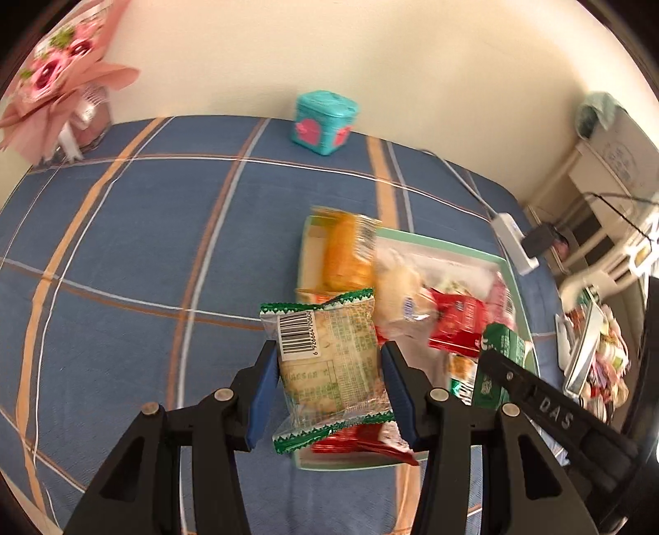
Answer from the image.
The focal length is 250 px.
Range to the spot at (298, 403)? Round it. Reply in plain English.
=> 4 inches.
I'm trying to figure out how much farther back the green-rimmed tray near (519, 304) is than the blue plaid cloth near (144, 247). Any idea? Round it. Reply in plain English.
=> 2 inches behind.
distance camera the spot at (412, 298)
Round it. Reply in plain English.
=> Around 8 inches.
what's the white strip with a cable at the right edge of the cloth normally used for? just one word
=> power
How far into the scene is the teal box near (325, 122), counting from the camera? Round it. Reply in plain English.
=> It's 12 inches away.
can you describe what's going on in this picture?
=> a black gripper is holding a clear packet with green edges over a tray full of wrapped snacks. the tray sits on a blue checked cloth, with a small teal box near the back edge. there's a pink bouquet at the top left and a white power strip on the right.
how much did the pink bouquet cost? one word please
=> unknown
